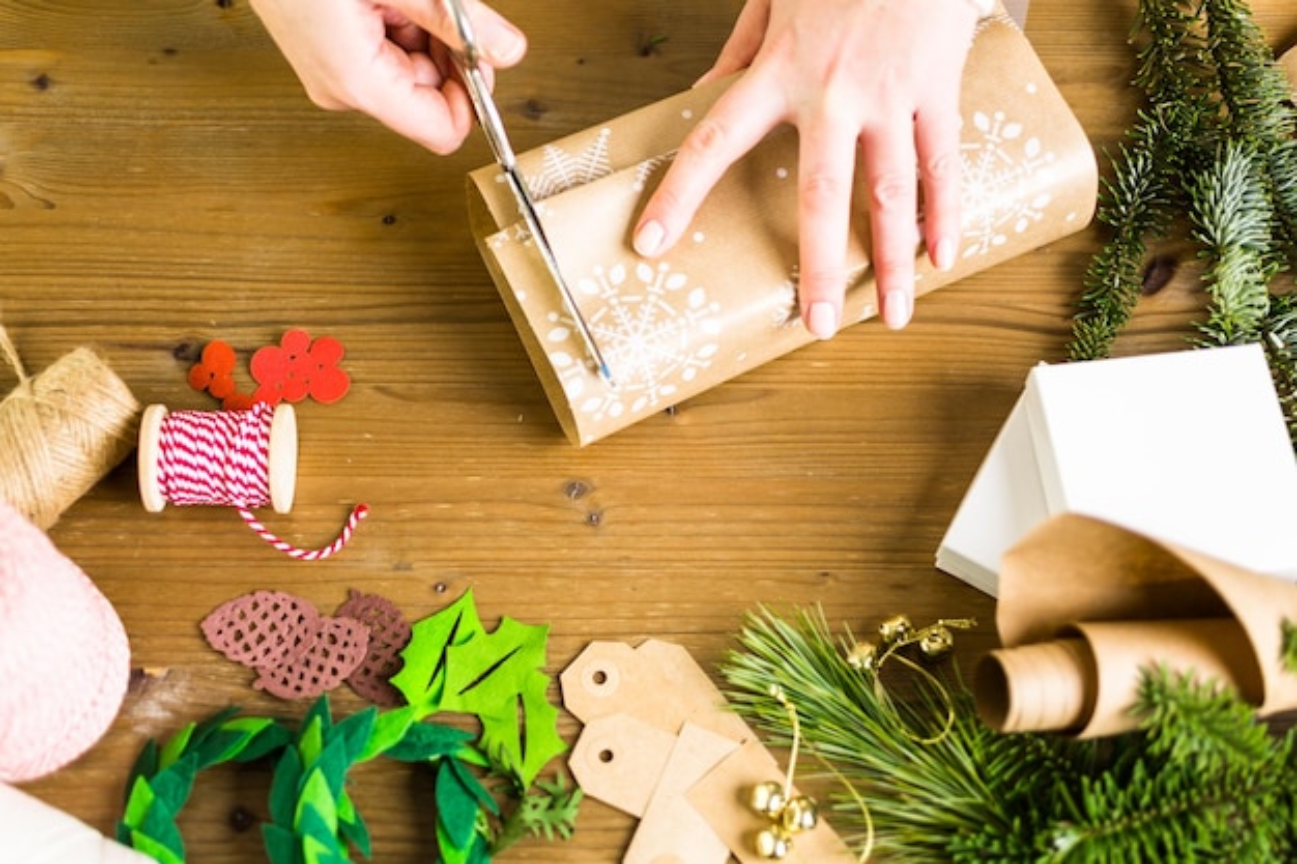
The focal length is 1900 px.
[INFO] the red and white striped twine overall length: 0.11 m
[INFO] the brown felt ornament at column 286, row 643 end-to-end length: 0.08 m
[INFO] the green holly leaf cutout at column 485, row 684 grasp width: 0.07 m
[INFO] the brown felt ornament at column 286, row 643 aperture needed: 0.05 m
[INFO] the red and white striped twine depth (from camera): 0.90 m
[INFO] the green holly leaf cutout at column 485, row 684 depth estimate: 0.89 m
